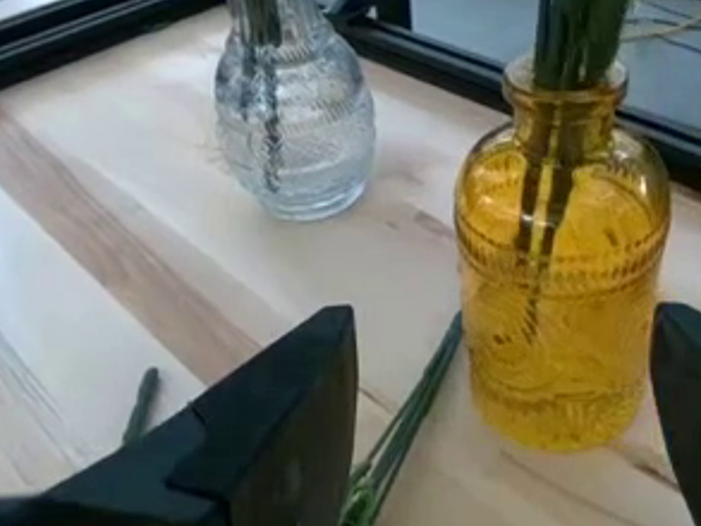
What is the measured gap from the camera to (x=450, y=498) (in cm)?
25.6

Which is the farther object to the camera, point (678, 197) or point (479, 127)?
point (479, 127)

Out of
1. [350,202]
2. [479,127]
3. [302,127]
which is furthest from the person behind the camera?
[479,127]

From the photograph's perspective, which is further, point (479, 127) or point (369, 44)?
point (369, 44)

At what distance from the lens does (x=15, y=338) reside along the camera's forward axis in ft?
1.144

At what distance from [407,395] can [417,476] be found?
0.117ft

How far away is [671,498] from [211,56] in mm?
430

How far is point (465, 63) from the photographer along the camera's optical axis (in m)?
0.457

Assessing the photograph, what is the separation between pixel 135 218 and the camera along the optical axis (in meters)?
0.407

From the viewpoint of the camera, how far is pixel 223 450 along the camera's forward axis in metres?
0.067

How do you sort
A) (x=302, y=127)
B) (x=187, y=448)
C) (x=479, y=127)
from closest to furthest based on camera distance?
(x=187, y=448), (x=302, y=127), (x=479, y=127)

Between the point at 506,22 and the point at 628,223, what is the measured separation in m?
2.508

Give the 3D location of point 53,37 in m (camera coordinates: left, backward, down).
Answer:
(0.209, -0.564, -0.161)

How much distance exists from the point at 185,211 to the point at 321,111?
0.104 meters

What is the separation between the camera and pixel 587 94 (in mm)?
188

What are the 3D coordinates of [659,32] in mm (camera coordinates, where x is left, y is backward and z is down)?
(-993, -2358, -743)

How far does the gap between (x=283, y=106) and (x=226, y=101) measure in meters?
0.028

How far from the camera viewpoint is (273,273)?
0.358 m

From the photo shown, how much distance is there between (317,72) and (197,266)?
0.106m

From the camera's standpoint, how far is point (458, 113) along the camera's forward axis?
0.446 m

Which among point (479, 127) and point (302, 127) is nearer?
point (302, 127)

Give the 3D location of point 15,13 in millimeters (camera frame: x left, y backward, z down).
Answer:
(258, -616, -195)

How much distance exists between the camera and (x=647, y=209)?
20.8 cm
